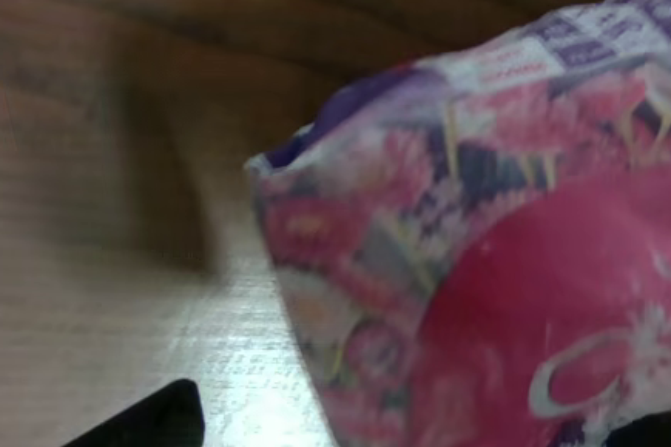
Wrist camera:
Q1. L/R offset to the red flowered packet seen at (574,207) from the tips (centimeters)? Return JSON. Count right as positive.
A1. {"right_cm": 2.4}

